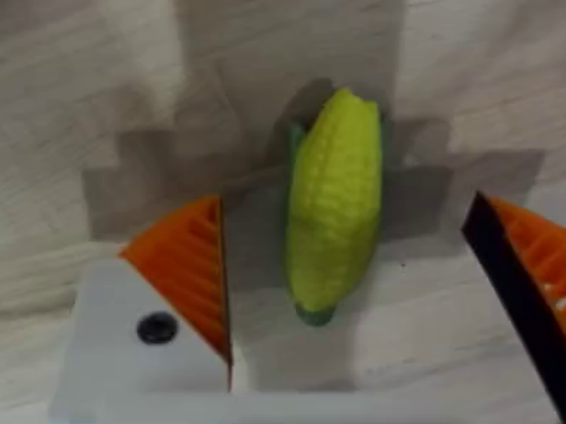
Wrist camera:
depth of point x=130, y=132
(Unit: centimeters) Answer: ~18.8 centimeters.
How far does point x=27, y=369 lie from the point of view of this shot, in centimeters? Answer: ~22.5 centimeters.
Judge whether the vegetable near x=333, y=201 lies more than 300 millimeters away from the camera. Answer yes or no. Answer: No.
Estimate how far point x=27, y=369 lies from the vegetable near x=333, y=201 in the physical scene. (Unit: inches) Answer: ~6.3 inches.
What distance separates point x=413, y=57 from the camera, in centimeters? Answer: ~20.2 centimeters.
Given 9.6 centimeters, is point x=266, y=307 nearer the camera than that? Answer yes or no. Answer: No.
